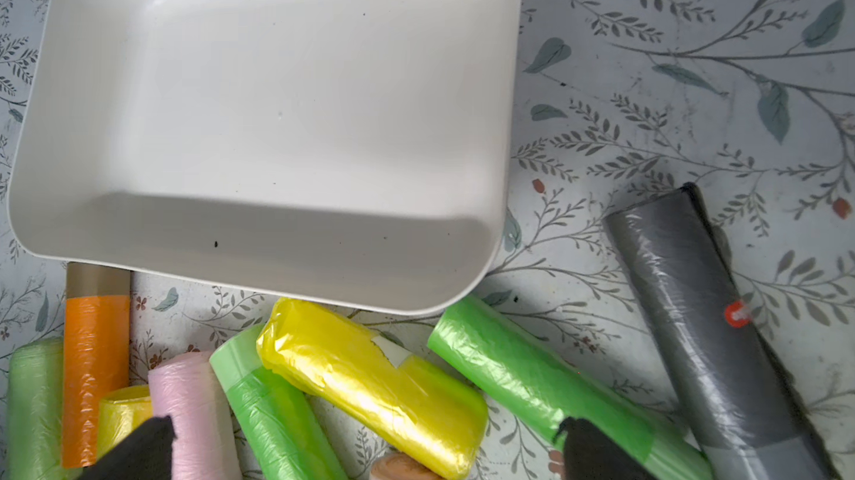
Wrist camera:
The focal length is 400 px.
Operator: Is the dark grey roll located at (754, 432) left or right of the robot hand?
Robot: right
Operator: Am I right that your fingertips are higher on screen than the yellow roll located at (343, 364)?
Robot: no
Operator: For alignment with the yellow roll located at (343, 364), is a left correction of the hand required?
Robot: yes
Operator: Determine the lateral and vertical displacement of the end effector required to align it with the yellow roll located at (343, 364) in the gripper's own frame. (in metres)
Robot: 0.018 m left, then 0.095 m down
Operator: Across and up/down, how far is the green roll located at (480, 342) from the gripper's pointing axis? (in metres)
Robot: 0.062 m right, then 0.074 m down
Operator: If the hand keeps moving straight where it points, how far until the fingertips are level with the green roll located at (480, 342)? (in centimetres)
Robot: roughly 11.2 cm
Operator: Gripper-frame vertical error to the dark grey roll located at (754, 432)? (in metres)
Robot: 0.083 m down
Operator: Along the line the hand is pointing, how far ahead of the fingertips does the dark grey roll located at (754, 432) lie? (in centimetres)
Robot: roughly 6.5 cm
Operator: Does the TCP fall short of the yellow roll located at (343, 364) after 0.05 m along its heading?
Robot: yes
